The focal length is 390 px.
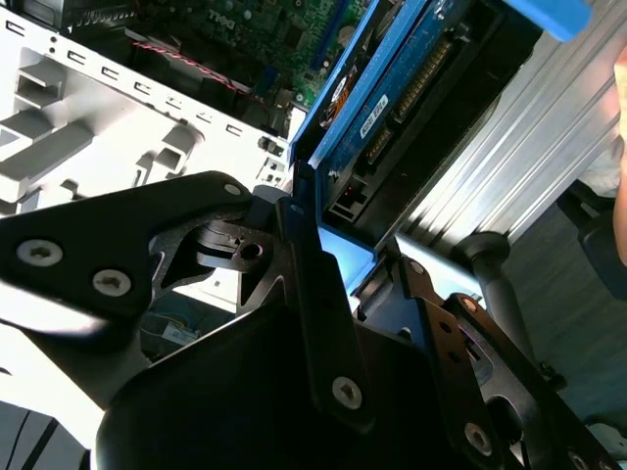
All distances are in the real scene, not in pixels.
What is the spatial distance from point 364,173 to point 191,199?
0.059 meters

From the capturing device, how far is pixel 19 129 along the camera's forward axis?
16.43 inches

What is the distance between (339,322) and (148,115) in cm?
43.5

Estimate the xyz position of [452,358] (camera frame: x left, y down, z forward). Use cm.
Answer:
(-3.2, 2.9, 8.8)

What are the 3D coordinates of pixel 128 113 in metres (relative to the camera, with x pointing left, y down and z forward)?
(0.208, -0.137, 0.438)

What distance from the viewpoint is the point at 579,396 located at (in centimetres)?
197.3

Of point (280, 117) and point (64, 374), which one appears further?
point (280, 117)

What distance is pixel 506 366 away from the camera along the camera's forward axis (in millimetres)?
101

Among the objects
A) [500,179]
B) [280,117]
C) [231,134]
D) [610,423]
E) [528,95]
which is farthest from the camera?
[610,423]

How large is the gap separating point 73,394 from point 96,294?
0.052 ft

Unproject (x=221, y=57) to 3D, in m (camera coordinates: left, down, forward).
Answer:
(0.074, -0.145, 0.317)

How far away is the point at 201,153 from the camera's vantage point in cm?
46.6

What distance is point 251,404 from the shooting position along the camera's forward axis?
0.064 metres

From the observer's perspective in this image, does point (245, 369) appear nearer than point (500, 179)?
Yes

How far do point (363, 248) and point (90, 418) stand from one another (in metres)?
0.094

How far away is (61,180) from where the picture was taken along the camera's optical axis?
1.591ft

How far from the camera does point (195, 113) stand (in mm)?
270

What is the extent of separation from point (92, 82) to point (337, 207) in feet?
1.348

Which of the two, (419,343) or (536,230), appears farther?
(536,230)

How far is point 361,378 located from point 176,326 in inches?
72.45

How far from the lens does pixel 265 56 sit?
1.289 ft

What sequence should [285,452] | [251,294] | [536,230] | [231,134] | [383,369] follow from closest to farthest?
[285,452]
[383,369]
[251,294]
[231,134]
[536,230]

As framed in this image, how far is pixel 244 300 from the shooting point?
116mm
